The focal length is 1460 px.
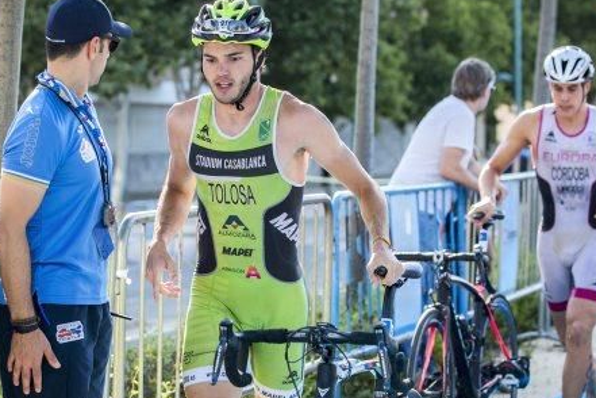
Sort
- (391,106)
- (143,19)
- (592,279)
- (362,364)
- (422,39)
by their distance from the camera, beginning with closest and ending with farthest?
(362,364) → (592,279) → (143,19) → (391,106) → (422,39)

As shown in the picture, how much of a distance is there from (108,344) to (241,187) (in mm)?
746

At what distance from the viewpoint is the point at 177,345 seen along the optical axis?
714 centimetres

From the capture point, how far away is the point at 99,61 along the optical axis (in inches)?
201

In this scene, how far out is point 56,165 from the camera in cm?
483

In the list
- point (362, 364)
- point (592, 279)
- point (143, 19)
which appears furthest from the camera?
point (143, 19)

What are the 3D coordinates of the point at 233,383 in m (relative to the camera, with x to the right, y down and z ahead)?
(-0.21, 0.59, 4.66)

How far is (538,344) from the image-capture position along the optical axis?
1191 cm

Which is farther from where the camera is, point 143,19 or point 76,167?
point 143,19

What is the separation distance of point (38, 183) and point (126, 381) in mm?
2706

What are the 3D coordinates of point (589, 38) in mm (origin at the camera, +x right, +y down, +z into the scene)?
(12681, -6956, 63481)

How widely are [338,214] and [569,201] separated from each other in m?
1.31

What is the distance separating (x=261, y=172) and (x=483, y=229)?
3.64 m

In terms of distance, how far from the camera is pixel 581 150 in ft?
26.0

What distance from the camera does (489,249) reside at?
1085 cm

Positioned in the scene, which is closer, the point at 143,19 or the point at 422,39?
the point at 143,19

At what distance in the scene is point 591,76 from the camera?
776cm

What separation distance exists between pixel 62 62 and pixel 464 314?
4.19 m

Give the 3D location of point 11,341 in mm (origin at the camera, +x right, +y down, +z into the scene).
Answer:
(-965, 480, 4928)

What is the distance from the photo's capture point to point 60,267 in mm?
4916

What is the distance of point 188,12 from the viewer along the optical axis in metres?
35.1

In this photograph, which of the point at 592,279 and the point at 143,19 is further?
the point at 143,19

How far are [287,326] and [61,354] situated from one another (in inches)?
32.9
